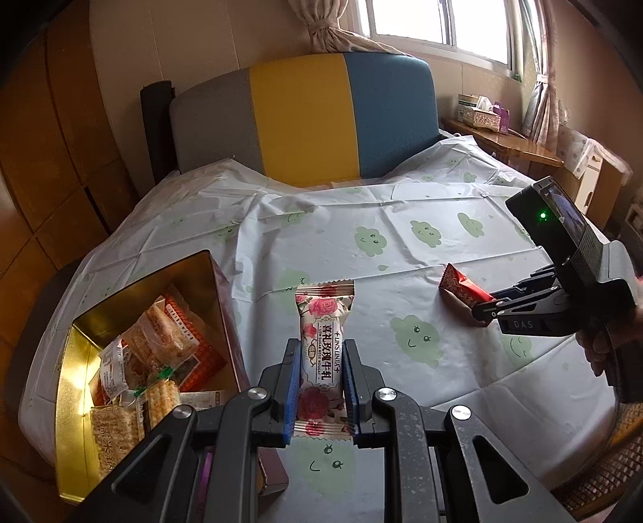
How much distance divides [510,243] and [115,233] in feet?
3.121

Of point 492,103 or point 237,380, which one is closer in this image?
point 237,380

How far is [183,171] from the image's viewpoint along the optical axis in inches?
33.45

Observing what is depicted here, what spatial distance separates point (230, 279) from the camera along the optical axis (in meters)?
0.312

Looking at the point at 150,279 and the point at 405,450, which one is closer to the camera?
the point at 405,450

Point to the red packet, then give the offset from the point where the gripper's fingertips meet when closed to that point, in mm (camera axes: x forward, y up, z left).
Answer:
(462,288), offset (103, 27, -153)

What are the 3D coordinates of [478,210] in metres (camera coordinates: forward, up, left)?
(0.383, 0.133, -0.300)

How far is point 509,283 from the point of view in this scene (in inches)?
10.35

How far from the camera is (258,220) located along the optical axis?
39.7cm

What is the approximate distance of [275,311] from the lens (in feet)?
0.878

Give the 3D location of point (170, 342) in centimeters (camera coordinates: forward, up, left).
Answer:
(20.3, -5.9, 14.5)

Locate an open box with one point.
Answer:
(76, 386)

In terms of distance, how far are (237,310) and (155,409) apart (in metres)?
0.151

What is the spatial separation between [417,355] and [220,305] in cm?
19.0

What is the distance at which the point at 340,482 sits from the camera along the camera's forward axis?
0.143m

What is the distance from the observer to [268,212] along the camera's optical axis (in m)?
0.407

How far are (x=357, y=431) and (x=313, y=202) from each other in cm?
39.4

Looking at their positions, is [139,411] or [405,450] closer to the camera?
[405,450]

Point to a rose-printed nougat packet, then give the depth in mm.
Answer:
(322,334), 114 mm

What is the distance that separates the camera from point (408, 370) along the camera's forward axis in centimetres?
20.6
